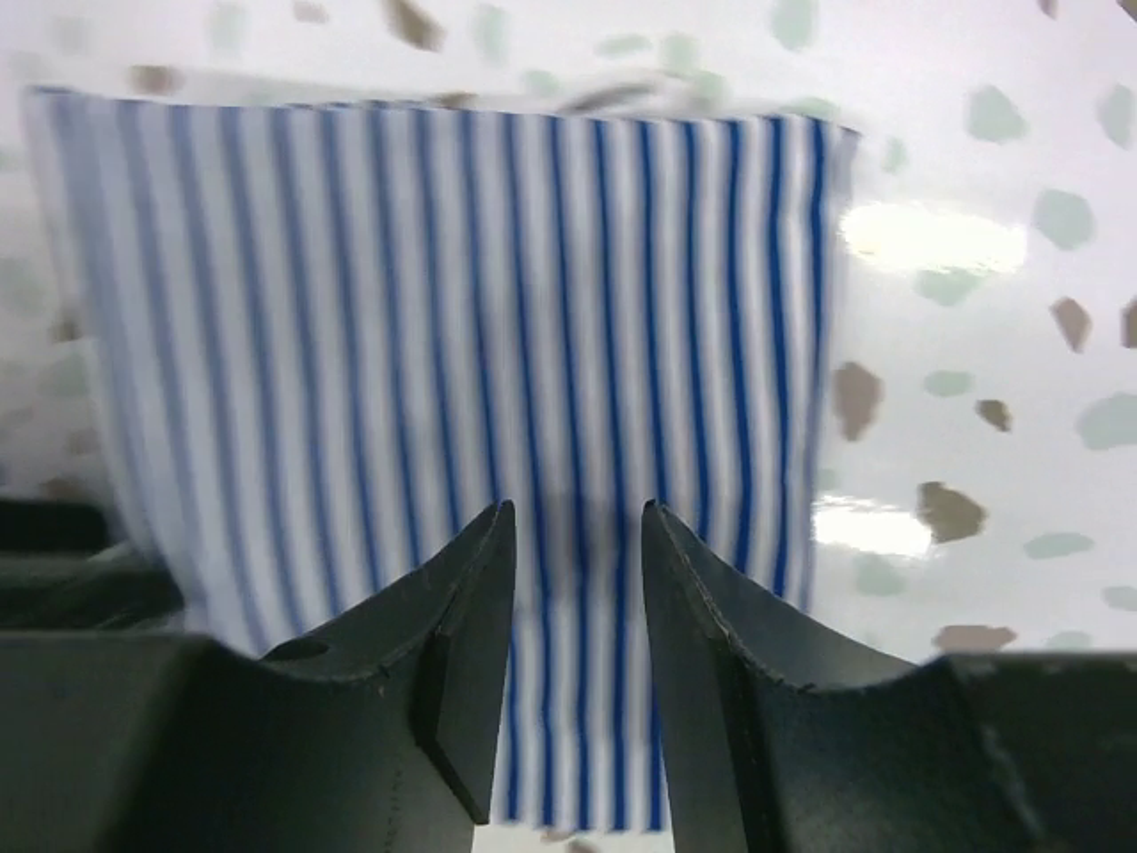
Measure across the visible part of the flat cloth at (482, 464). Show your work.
Physical span ≈ 19.9 cm
Opposite edges: (110, 450), (815, 477)
Span in pixels = √((815 - 110)² + (477 - 450)²) = 706 px
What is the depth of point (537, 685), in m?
0.20
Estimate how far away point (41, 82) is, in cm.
18.5
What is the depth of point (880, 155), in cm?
16.9
